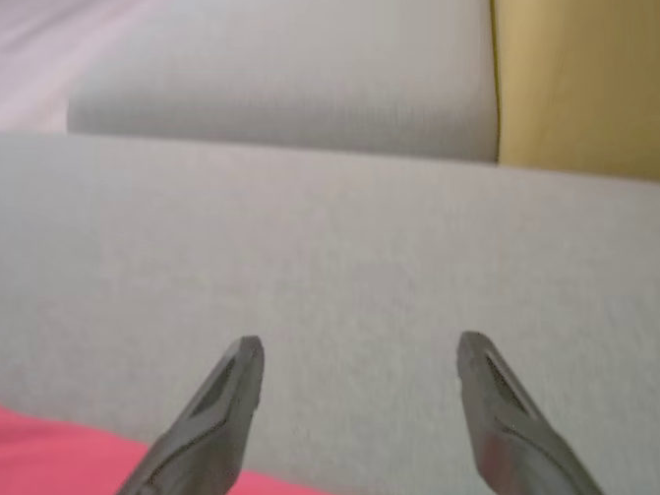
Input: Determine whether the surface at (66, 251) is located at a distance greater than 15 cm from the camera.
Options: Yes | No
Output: Yes
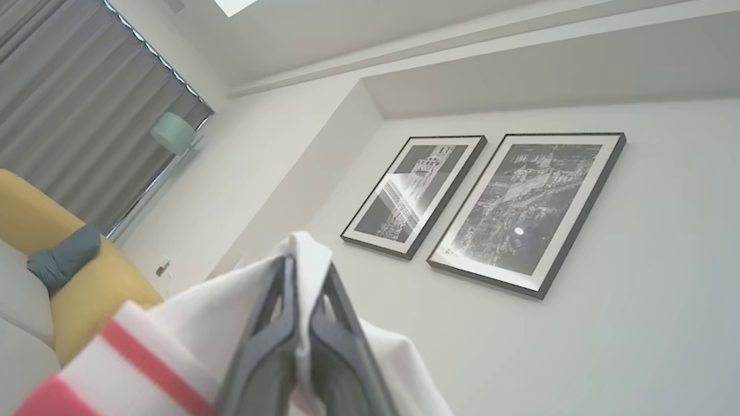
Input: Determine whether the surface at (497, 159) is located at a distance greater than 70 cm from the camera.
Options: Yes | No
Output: Yes
